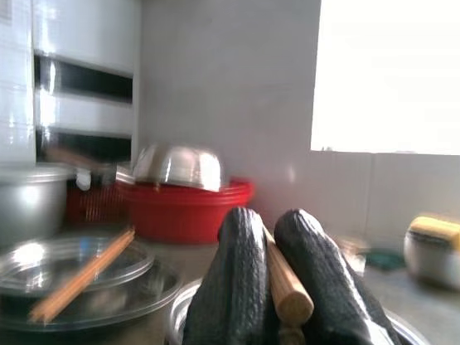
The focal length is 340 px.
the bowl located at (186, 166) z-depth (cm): 64
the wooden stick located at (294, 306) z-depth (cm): 6
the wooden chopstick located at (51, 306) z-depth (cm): 24
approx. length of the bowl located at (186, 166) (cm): 17
